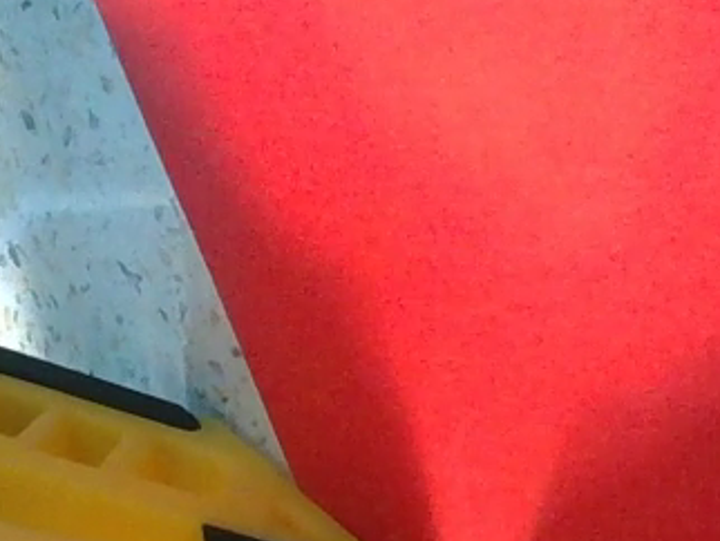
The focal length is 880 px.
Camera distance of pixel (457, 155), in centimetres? 8.4 cm
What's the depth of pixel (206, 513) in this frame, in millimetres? 99 mm
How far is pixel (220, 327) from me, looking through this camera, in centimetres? 12.1 cm
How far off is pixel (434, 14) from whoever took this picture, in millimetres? 83 mm
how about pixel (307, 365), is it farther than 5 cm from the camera yes
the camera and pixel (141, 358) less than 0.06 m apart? no
